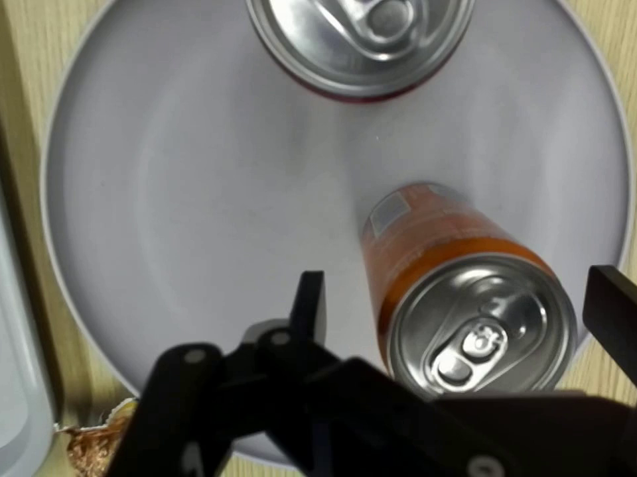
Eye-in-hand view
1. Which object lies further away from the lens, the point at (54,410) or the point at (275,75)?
point at (54,410)
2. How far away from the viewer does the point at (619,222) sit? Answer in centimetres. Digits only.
21.6
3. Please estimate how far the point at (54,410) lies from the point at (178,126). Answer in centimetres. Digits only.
15.6
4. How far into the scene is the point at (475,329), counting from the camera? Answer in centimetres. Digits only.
13.2
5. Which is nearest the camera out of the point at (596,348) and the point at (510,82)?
point at (510,82)
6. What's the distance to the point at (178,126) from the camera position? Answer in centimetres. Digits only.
22.6
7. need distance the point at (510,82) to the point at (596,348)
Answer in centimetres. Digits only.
14.8
